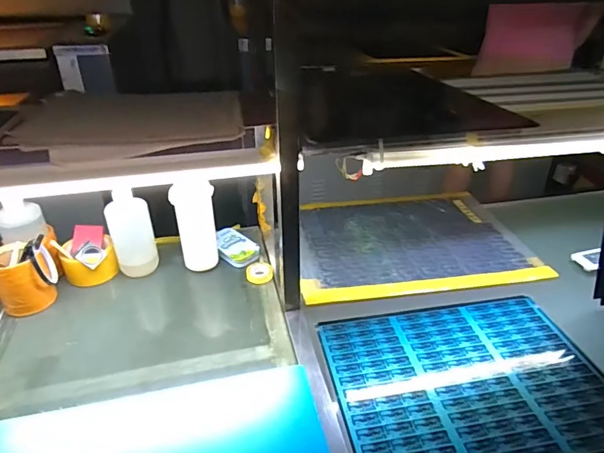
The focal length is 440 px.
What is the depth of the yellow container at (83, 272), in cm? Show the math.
Endpoints: (62, 267), (115, 254)
True size ≈ 10.6 cm
Size in the image = √((115 - 62)² + (267 - 254)²) = 55 px
Distance = focal length × true size / size in the image = 440 × 10.6 / 55 = 84.8 cm
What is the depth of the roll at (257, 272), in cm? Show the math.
Endpoints: (245, 273), (273, 273)
True size ≈ 5.5 cm
Size in the image = 273 - 245 = 28 px
Distance = focal length × true size / size in the image = 440 × 5.5 / 28 = 86.4 cm
